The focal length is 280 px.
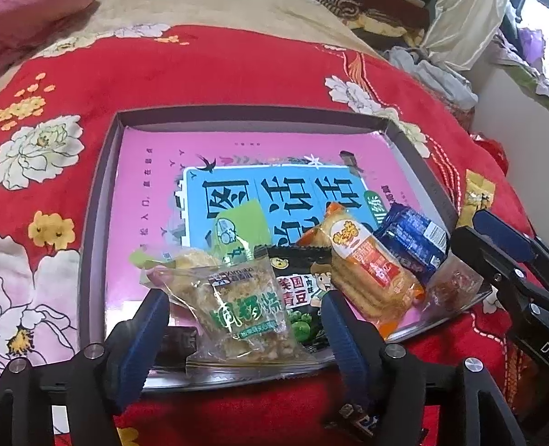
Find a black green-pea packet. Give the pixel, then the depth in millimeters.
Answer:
(299, 287), 156 millimeters

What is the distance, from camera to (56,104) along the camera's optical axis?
0.241 m

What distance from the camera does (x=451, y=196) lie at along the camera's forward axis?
28.3cm

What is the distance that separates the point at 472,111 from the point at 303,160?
1.487m

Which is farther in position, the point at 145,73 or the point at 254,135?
the point at 145,73

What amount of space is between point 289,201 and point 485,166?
35.2 cm

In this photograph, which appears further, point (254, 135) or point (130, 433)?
point (254, 135)

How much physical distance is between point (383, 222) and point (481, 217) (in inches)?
3.32

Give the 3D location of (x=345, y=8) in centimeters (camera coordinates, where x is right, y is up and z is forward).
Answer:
(40.4, 112.7, 115.9)

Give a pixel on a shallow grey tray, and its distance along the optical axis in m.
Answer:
(101, 199), 0.175 m

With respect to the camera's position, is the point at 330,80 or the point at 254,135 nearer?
the point at 254,135

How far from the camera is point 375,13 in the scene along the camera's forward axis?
123.9cm

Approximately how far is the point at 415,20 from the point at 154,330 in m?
1.961

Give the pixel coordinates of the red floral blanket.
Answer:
(0,163)

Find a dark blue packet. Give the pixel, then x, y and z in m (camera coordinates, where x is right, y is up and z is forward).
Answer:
[415, 241], at (0.113, -0.015, 0.208)

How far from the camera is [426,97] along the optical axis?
0.468 meters

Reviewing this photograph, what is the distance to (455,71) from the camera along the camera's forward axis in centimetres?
108.3

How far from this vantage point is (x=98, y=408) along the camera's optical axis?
0.156 feet

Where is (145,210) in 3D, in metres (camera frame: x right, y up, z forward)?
(-0.096, 0.009, 0.198)

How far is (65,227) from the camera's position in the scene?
16.5cm

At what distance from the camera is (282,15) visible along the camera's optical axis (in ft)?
2.291
